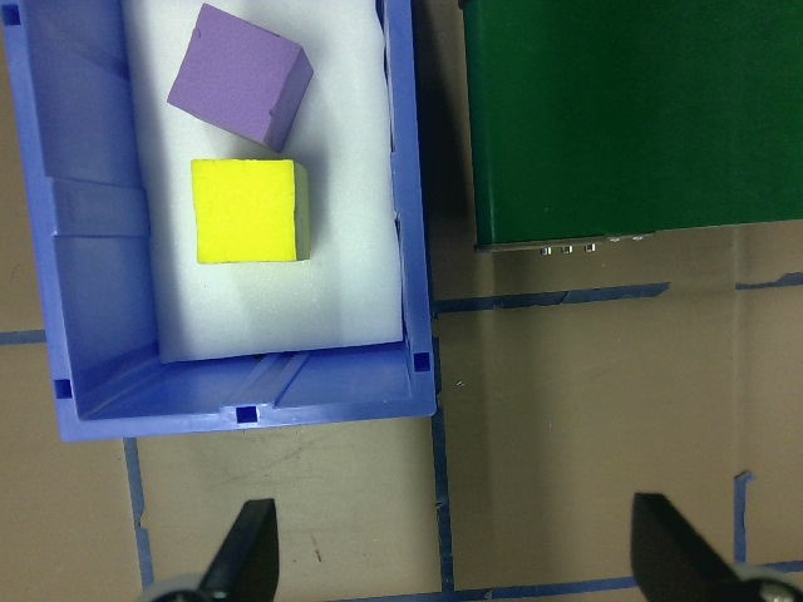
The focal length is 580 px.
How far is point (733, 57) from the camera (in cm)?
35.7
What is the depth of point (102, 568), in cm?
46.4
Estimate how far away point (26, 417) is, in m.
0.448
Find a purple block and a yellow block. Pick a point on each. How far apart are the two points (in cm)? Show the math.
Purple block: pixel (244, 78), depth ≈ 33.9 cm
Yellow block: pixel (252, 203), depth ≈ 34.4 cm
Offset across the image ≈ 7.3 cm
Depth offset = 34.4 − 33.9 = 0.5 cm
Total distance = √(offset across the image² + depth offset²) = √(7.3² + 0.5²) = 7.3 cm
